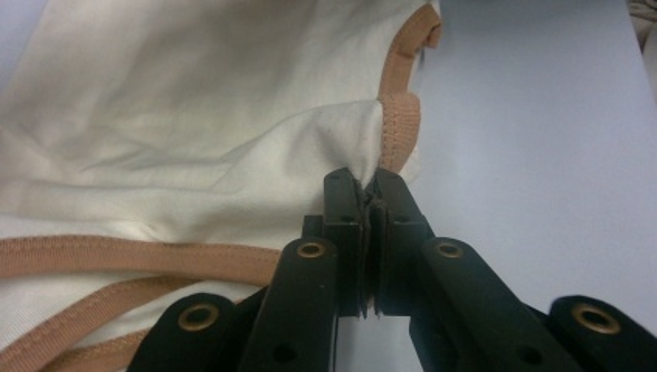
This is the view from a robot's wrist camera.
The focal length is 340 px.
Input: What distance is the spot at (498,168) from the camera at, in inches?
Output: Roughly 5.7in.
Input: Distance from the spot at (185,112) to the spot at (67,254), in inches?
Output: Estimated: 3.5in.
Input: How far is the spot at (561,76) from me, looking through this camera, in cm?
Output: The camera is 16.0cm from the spot at (561,76).
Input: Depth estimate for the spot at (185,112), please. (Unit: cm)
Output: Roughly 17.2cm from the viewpoint.
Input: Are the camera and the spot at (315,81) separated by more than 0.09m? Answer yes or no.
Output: Yes.
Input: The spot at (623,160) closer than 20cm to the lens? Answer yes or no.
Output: Yes.
